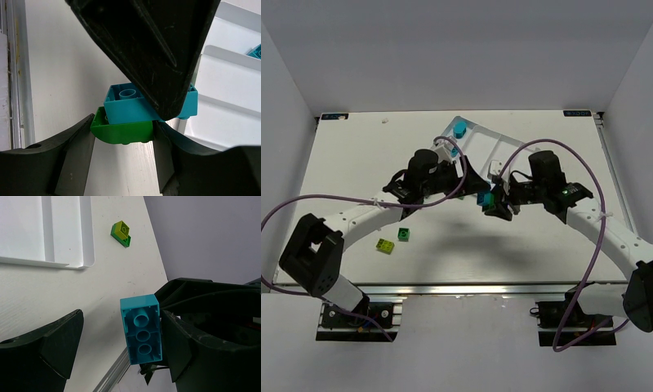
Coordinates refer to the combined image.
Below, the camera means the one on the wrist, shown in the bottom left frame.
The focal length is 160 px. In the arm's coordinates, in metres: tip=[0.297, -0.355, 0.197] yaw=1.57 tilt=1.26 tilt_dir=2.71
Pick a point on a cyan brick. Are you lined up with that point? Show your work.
Cyan brick: at (140, 335)
Where the gripper would land, going straight down: (121, 313)
Error right in the picture ≈ 0.012 m
Error up in the picture ≈ -0.020 m
Picture right, in the arm's axes = (cos(yaw), sin(yaw)) = (cos(1.57), sin(1.57)) = (0.001, 1.000)
Picture up, in the arm's axes = (-sin(yaw), cos(yaw)) = (-1.000, 0.001)
Move = error right · picture right + error up · picture up = 0.012 · (0.001, 1.000) + (-0.020) · (-1.000, 0.001) = (0.020, 0.012) m
New position = tip + move = (0.297, -0.355) + (0.020, 0.012) = (0.317, -0.343) m
Length of the move = √(0.020² + 0.012²) = 0.023 m
Lined up (within 0.02 m)? 0.023 ≥ 0.02, so no
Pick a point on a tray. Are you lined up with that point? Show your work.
Tray: at (24, 232)
Where the gripper would land, going straight down: (121, 313)
Error right in the picture ≈ -0.032 m
Error up in the picture ≈ 0.129 m
Picture right, in the arm's axes = (cos(yaw), sin(yaw)) = (cos(1.57), sin(1.57)) = (0.001, 1.000)
Picture up, in the arm's axes = (-sin(yaw), cos(yaw)) = (-1.000, 0.001)
Move = error right · picture right + error up · picture up = -0.032 · (0.001, 1.000) + 0.129 · (-1.000, 0.001) = (-0.129, -0.032) m
New position = tip + move = (0.297, -0.355) + (-0.129, -0.032) = (0.168, -0.387) m
Length of the move = √((-0.129)² + (-0.032)²) = 0.133 m
Lined up (within 0.02 m)? 0.133 ≥ 0.02, so no
